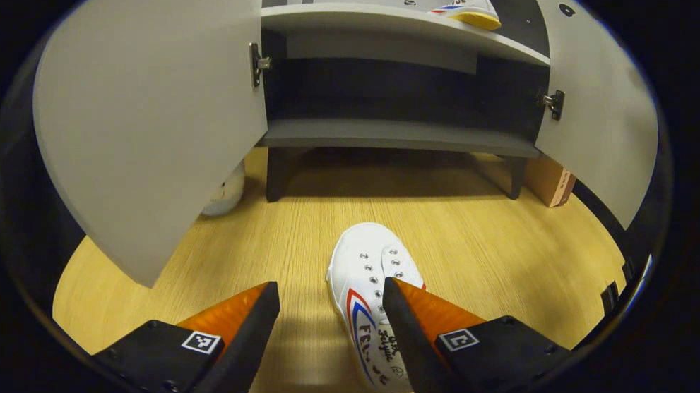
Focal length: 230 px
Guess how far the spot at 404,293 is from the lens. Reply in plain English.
The distance from the camera to the spot at 404,293 is 12.5 cm.

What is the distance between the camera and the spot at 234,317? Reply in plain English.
Judging by eye, the spot at 234,317 is 9.0 cm from the camera.

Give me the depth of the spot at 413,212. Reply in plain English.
From where the picture was taken, the spot at 413,212 is about 32.3 cm away.

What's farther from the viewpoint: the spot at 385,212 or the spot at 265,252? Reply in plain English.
Checking the spot at 385,212 against the spot at 265,252, the farther from the camera turns out to be the spot at 385,212.

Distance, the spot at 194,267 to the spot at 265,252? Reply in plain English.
The distance of the spot at 194,267 from the spot at 265,252 is about 9.4 cm.

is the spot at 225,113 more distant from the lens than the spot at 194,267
No

